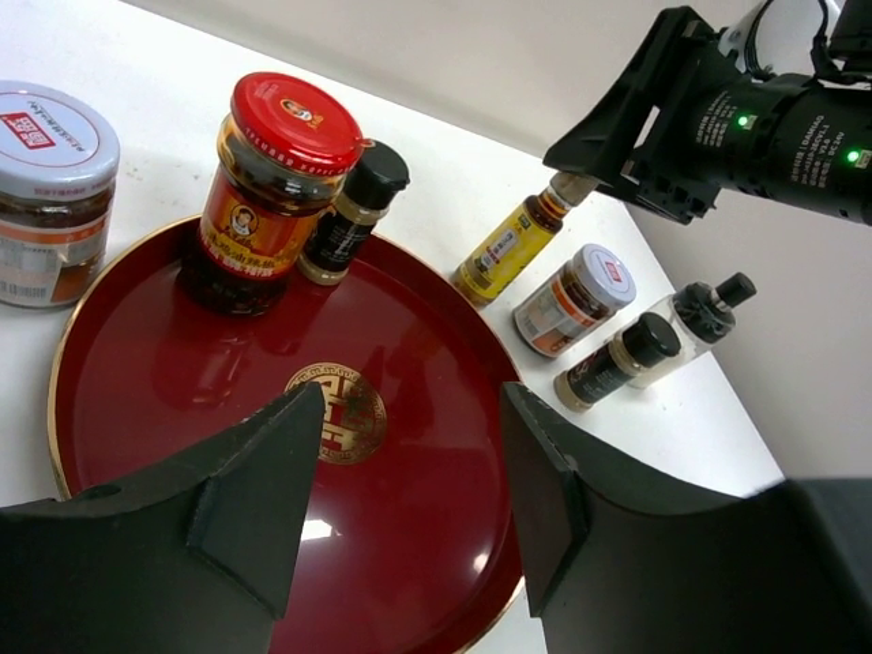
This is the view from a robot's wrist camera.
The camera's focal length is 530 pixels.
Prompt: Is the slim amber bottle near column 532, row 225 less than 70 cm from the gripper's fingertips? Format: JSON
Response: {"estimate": true}

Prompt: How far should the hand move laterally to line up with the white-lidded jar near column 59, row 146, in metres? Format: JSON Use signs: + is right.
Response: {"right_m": -0.154}

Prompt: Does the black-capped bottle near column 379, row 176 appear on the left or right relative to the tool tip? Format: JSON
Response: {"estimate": "left"}

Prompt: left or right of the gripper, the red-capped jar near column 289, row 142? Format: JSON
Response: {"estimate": "left"}

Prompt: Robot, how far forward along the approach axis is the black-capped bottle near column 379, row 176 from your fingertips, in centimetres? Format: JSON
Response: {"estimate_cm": 19.3}

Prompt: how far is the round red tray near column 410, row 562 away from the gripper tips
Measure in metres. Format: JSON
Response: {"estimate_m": 0.196}

